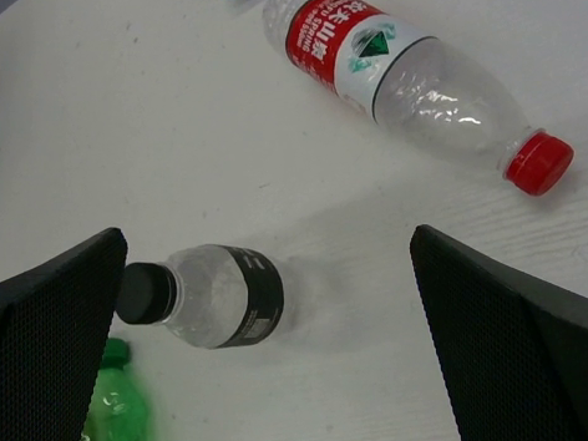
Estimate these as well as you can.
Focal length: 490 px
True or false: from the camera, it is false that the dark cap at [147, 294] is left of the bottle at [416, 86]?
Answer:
False.
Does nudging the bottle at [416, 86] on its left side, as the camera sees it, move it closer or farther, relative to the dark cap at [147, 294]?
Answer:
Farther.
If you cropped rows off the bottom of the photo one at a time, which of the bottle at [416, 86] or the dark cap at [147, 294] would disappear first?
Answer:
The dark cap.
